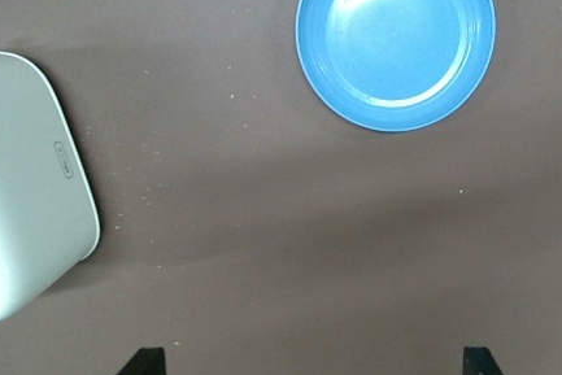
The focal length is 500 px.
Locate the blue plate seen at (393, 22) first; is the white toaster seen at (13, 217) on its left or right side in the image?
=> Left.
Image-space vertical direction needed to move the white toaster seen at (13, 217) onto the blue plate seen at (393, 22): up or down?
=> Up.
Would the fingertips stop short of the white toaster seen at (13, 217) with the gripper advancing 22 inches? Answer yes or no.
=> No.
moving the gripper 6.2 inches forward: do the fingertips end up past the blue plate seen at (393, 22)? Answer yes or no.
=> No.
